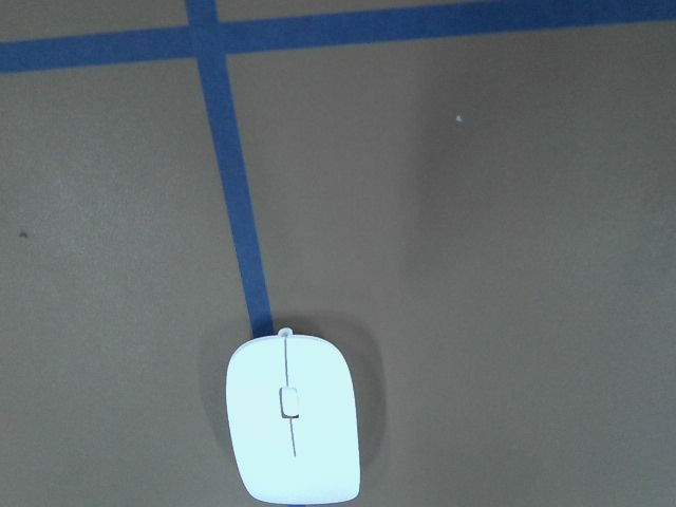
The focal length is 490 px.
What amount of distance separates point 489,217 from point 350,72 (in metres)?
0.077

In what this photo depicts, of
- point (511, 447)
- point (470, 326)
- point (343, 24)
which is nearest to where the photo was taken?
point (343, 24)

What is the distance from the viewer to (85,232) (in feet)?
0.655

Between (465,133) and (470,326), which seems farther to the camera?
(470,326)

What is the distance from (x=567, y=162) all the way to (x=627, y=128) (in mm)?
23

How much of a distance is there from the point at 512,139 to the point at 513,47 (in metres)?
0.032

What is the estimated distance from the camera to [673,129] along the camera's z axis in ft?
0.574

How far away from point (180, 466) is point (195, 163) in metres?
0.172

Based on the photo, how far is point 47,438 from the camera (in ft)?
0.844

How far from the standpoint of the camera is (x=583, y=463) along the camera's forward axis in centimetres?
25.6

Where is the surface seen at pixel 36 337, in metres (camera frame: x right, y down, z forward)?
(-0.139, 0.038, 0.225)

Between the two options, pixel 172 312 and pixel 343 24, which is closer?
pixel 343 24

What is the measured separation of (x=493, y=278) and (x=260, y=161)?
0.107m

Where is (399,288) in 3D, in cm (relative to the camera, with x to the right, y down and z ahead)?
(2.6, 1.4, 20.9)

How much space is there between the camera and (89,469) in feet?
0.878

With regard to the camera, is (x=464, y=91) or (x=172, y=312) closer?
(x=464, y=91)

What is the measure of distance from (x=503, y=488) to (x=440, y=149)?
194mm

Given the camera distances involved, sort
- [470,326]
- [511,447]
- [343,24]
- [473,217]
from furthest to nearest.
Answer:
1. [511,447]
2. [470,326]
3. [473,217]
4. [343,24]

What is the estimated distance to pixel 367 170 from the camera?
18.5 centimetres

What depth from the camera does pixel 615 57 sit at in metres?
0.165

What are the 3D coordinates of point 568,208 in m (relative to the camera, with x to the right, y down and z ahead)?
(0.089, -0.018, 0.190)

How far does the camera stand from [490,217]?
0.192 m

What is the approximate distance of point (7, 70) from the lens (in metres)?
0.171
